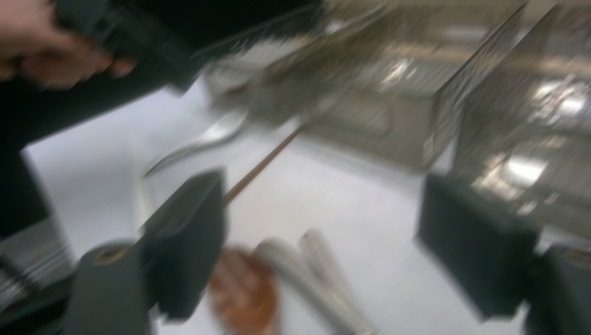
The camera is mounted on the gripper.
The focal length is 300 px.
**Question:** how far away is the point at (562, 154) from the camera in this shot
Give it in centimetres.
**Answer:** Around 17.0 cm

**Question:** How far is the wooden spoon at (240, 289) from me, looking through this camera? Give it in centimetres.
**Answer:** Around 18.6 cm

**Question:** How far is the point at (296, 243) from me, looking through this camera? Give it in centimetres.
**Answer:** Around 23.2 cm

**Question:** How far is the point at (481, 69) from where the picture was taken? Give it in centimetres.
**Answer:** Around 28.8 cm

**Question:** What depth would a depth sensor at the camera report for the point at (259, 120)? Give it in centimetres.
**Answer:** Around 38.7 cm

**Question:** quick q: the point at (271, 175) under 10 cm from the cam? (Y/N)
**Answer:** N

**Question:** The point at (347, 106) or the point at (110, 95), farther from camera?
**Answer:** The point at (110, 95)

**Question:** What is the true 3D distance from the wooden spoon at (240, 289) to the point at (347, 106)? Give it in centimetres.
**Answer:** Around 18.3 cm

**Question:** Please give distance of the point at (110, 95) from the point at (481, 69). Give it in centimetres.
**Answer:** Around 117.9 cm

